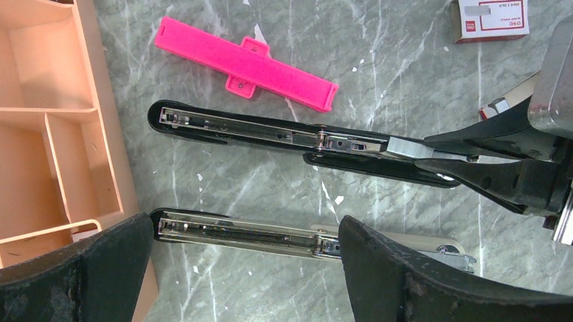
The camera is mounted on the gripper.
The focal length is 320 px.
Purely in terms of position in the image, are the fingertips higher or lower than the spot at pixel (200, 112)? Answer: In the image, the fingertips appear lower than the spot at pixel (200, 112).
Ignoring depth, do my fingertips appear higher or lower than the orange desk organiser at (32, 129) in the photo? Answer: The fingertips are lower in the photo.
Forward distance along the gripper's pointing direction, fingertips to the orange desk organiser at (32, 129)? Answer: 10.4 centimeters from the fingertips.
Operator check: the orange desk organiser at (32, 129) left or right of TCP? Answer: That's left.
